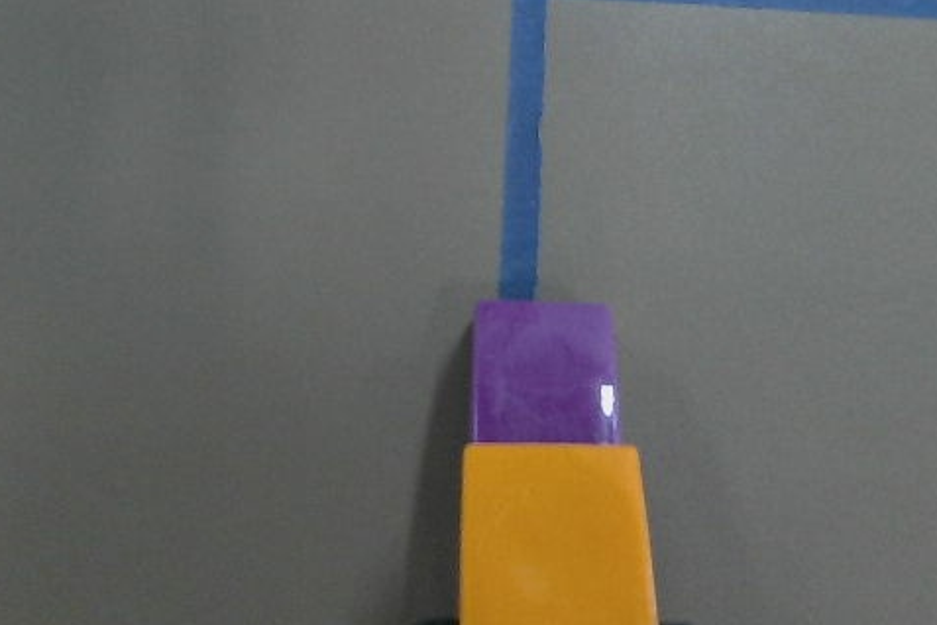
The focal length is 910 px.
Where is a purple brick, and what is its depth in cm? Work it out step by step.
Pixel: (547, 380)
Opposite edges: (474, 371), (616, 373)
Size in pixels = sqrt((616 - 474)^2 + (373 - 371)^2) = 142 px
Actual size: about 3.2 cm
Depth = focal length * actual size / size in pixels = 910 * 3.2 / 142 = 20.5 cm
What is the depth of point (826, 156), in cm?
24.7
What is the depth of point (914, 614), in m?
0.21
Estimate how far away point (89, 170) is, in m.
0.24
